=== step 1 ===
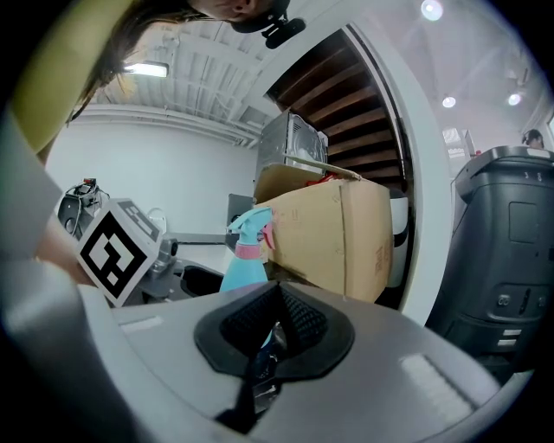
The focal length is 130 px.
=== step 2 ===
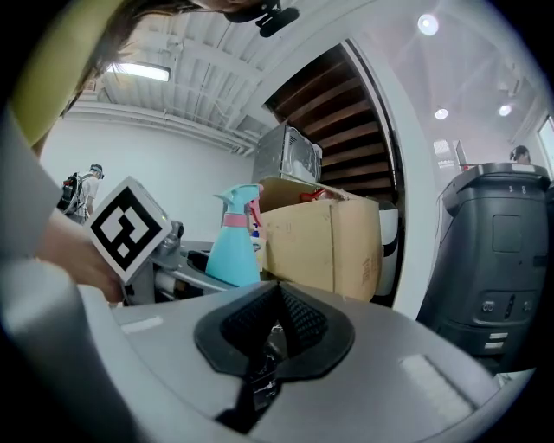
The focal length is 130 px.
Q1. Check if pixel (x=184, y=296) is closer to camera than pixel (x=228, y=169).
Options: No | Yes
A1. Yes

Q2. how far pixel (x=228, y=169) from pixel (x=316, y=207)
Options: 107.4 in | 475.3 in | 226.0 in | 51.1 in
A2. 107.4 in

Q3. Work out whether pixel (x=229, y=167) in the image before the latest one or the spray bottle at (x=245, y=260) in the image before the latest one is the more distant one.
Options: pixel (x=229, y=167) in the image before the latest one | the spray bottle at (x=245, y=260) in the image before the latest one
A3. pixel (x=229, y=167) in the image before the latest one

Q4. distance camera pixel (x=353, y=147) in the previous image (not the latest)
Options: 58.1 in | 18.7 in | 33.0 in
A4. 58.1 in

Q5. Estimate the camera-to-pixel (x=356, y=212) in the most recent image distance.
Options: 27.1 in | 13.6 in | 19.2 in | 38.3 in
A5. 13.6 in

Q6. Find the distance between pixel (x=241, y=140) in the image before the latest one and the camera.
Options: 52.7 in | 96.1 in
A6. 96.1 in

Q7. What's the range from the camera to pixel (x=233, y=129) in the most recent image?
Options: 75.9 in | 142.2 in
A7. 75.9 in

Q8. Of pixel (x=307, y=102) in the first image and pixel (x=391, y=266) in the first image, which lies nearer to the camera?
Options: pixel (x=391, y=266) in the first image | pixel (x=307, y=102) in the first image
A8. pixel (x=391, y=266) in the first image

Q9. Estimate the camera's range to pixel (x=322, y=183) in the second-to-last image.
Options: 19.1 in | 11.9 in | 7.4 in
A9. 11.9 in

